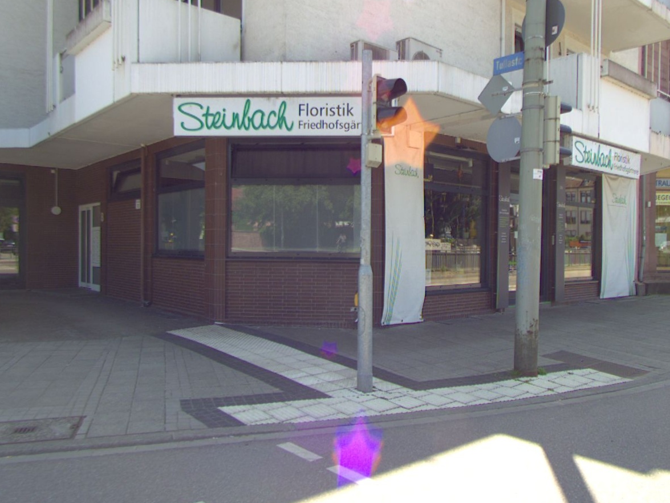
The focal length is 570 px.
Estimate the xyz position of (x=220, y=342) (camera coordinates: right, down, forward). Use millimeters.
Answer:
(-1594, 1223, 7922)

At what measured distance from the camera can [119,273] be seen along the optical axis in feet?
43.1

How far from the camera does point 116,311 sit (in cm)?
1089

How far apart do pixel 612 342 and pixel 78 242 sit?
528 inches

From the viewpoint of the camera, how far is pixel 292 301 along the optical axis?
9476mm

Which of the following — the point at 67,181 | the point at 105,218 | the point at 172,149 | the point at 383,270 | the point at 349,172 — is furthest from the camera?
the point at 67,181

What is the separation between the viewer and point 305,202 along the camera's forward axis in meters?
9.65

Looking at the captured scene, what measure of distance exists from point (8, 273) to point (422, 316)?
41.6 ft

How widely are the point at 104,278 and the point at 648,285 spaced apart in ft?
47.6

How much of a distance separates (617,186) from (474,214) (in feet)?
19.4

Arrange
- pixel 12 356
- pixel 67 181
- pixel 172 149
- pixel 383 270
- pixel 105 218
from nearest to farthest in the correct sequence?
pixel 12 356
pixel 383 270
pixel 172 149
pixel 105 218
pixel 67 181

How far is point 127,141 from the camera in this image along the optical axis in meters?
11.5

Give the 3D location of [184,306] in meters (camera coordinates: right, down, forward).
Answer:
(-2.81, 0.99, 10.59)

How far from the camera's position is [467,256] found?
37.0 feet

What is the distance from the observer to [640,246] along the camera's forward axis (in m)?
16.0

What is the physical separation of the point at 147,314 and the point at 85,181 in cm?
615

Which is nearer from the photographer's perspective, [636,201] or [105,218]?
[105,218]

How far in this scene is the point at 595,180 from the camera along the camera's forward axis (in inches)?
574

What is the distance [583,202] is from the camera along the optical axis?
45.8 ft

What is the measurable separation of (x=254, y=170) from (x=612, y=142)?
23.3 feet

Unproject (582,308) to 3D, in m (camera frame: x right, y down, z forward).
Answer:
(5.39, 1.19, 12.30)

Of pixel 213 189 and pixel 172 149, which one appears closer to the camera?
pixel 213 189

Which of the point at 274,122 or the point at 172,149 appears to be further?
the point at 172,149
